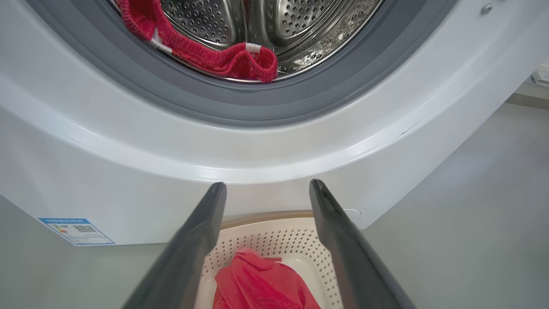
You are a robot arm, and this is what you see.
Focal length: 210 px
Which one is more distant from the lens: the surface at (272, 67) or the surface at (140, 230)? surface at (140, 230)
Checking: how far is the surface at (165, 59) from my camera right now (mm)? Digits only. 195
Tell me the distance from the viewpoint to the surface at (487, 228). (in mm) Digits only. 507
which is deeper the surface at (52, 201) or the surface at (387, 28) surface at (52, 201)
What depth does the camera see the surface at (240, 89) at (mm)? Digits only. 222
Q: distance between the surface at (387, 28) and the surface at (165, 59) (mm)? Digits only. 200
